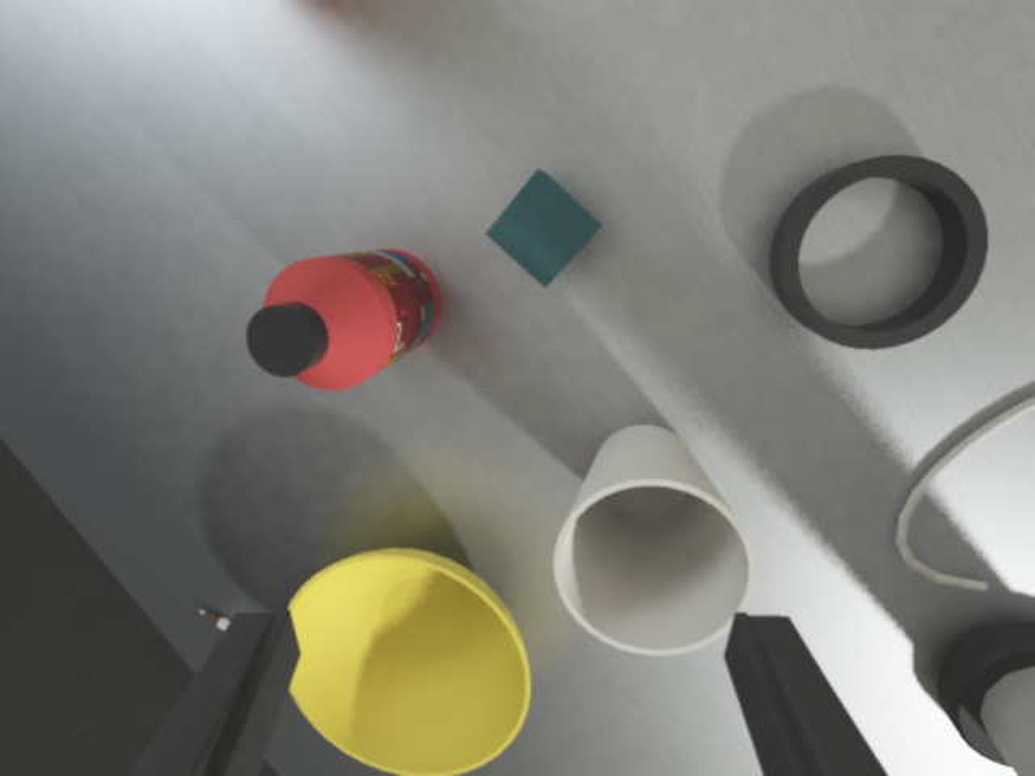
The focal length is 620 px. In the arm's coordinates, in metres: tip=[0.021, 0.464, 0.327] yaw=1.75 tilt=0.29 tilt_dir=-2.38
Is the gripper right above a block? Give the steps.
Block: at (544, 228)
Going straight down, the gripper lands at: (591, 336)
Error right in the image ≈ -0.024 m
Error up in the image ≈ 0.061 m
Image right, in the arm's axes = (cos(yaw), sin(yaw)) = (cos(1.75), sin(1.75)) = (-0.178, 0.984)
Image up, in the arm's axes = (-sin(yaw), cos(yaw)) = (-0.984, -0.178)
Move = error right × image right + error up × image up = -0.024 × (-0.178, 0.984) + 0.061 × (-0.984, -0.178) = (-0.056, -0.034) m
Goal = tip + move = (0.021, 0.464) + (-0.056, -0.034) = (-0.035, 0.430) m
Distance to move = √((-0.056)² + (-0.034)²) = 0.066 m
Lined up (within 0.02 m)? 0.066 ≥ 0.02, so no
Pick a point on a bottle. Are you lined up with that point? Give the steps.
Bottle: at (345, 317)
Going straight down, the gripper lands at: (591, 336)
Error right in the image ≈ -0.103 m
Error up in the image ≈ 0.024 m
Image right, in the arm's axes = (cos(yaw), sin(yaw)) = (cos(1.75), sin(1.75)) = (-0.178, 0.984)
Image up, in the arm's axes = (-sin(yaw), cos(yaw)) = (-0.984, -0.178)
Move = error right × image right + error up × image up = -0.103 × (-0.178, 0.984) + 0.024 × (-0.984, -0.178) = (-0.005, -0.106) m
Goal = tip + move = (0.021, 0.464) + (-0.005, -0.106) = (0.016, 0.358) m
Distance to move = √((-0.005)² + (-0.106)²) = 0.106 m
Lined up (within 0.02 m)? 0.106 ≥ 0.02, so no
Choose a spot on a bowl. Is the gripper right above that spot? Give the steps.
Bowl: at (409, 663)
Going straight down, the gripper lands at: (591, 336)
Error right in the image ≈ -0.118 m
Error up in the image ≈ -0.238 m
Image right, in the arm's axes = (cos(yaw), sin(yaw)) = (cos(1.75), sin(1.75)) = (-0.178, 0.984)
Image up, in the arm's axes = (-sin(yaw), cos(yaw)) = (-0.984, -0.178)
Move = error right × image right + error up × image up = -0.118 × (-0.178, 0.984) + (-0.238) × (-0.984, -0.178) = (0.255, -0.074) m
Goal = tip + move = (0.021, 0.464) + (0.255, -0.074) = (0.276, 0.390) m
Distance to move = √(0.255² + (-0.074)²) = 0.266 m
Lined up (within 0.02 m)? 0.266 ≥ 0.02, so no
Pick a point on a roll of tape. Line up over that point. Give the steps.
Roll of tape: at (946, 278)
Going straight down, the gripper lands at: (591, 336)
Error right in the image ≈ 0.177 m
Error up in the image ≈ 0.039 m
Image right, in the arm's axes = (cos(yaw), sin(yaw)) = (cos(1.75), sin(1.75)) = (-0.178, 0.984)
Image up, in the arm's axes = (-sin(yaw), cos(yaw)) = (-0.984, -0.178)
Move = error right × image right + error up × image up = 0.177 × (-0.178, 0.984) + 0.039 × (-0.984, -0.178) = (-0.070, 0.167) m
Goal = tip + move = (0.021, 0.464) + (-0.070, 0.167) = (-0.049, 0.631) m
Distance to move = √((-0.070)² + 0.167²) = 0.181 m
Lined up already (within 0.02 m)? 0.181 ≥ 0.02, so no
